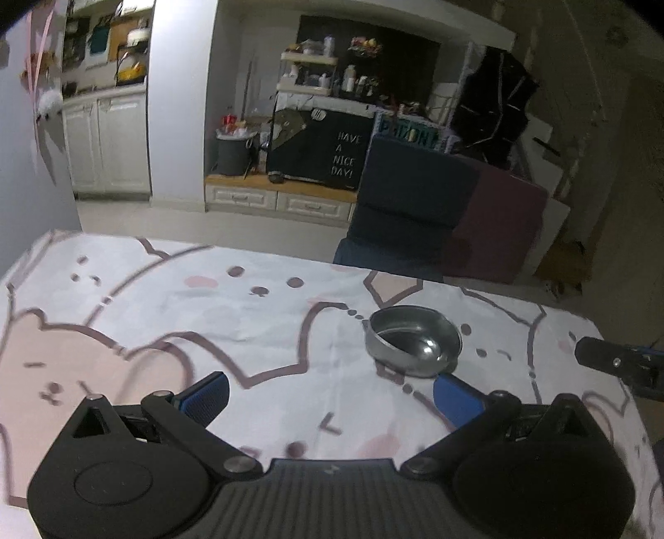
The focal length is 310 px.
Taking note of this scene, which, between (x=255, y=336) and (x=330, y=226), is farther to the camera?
(x=330, y=226)

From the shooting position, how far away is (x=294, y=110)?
160.3 centimetres

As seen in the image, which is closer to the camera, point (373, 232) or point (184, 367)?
point (184, 367)

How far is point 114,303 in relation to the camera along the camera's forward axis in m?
0.346

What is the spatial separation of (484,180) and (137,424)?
185.0 centimetres

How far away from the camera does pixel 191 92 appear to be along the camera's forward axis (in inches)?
55.08

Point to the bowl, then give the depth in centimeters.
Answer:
(413, 340), 37.8 centimeters

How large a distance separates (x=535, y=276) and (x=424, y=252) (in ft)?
5.640

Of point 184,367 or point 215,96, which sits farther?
point 215,96

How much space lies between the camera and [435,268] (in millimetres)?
1146

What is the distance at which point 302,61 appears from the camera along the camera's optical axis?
138.9cm

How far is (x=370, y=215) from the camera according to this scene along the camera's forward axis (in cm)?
107.7

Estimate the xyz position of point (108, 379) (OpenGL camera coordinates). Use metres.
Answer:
(-0.247, -0.086, -0.270)

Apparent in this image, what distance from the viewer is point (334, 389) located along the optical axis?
326mm

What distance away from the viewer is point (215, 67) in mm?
1376

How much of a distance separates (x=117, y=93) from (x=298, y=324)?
87.06 inches

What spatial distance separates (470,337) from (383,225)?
2.452 feet

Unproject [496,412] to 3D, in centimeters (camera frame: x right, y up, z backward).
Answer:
(4.6, -3.1, -7.4)
